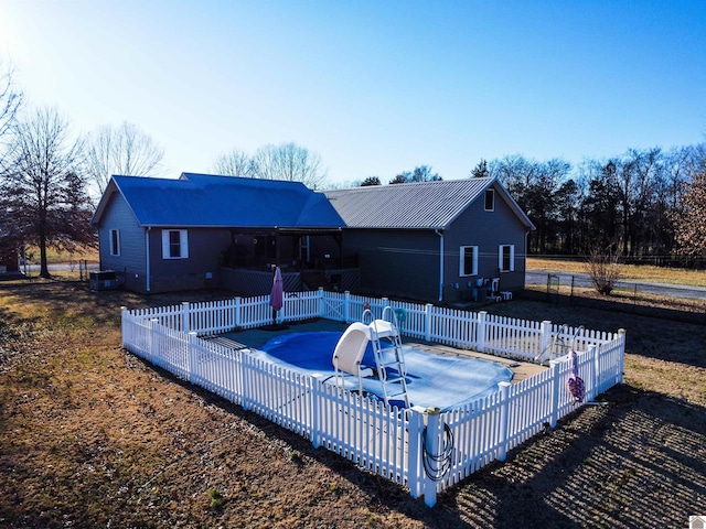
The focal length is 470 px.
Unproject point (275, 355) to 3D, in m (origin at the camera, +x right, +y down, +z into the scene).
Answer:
(-1.90, 2.23, 11.49)

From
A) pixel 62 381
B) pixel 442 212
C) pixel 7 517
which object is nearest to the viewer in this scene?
pixel 7 517

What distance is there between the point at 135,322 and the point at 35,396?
3055mm

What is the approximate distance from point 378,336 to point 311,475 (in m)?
2.31

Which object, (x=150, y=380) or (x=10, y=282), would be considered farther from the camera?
(x=10, y=282)

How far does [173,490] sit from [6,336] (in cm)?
1032

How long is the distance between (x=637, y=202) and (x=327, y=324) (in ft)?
154

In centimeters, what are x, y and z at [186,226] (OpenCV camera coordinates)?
(-755, -173, 2138)

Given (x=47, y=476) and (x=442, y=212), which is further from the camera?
(x=442, y=212)

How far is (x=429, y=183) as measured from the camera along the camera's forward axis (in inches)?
923

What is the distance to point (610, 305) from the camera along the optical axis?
17438 millimetres

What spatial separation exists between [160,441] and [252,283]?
14469 mm

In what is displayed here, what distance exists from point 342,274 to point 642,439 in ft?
51.3

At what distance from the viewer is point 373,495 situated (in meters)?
5.41

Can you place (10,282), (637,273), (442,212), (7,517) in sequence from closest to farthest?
(7,517) → (442,212) → (10,282) → (637,273)

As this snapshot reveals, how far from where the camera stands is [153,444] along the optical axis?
655cm

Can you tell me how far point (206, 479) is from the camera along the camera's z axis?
569 centimetres

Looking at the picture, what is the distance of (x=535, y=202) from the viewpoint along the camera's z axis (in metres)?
54.1

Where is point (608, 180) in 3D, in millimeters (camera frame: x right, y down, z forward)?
(27668, -9143, 50906)

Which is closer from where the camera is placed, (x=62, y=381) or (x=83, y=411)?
(x=83, y=411)

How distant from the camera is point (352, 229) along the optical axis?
23.5 m

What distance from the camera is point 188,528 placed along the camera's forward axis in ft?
15.7

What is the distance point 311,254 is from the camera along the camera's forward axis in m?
25.7
